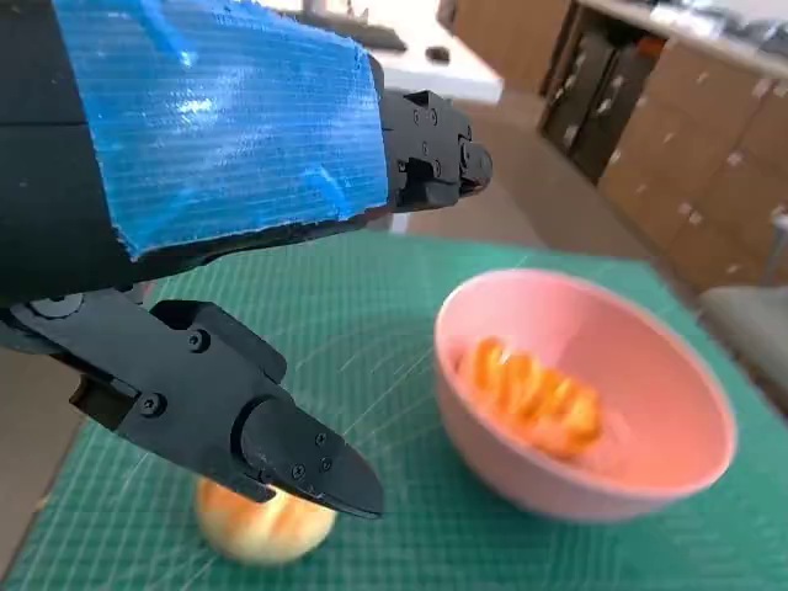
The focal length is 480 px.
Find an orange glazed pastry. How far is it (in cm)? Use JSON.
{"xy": [548, 409], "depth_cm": 32.9}
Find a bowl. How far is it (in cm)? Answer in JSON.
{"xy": [671, 437], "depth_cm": 33.0}
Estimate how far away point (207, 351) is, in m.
0.08
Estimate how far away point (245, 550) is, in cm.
24.8
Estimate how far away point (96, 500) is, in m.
0.28
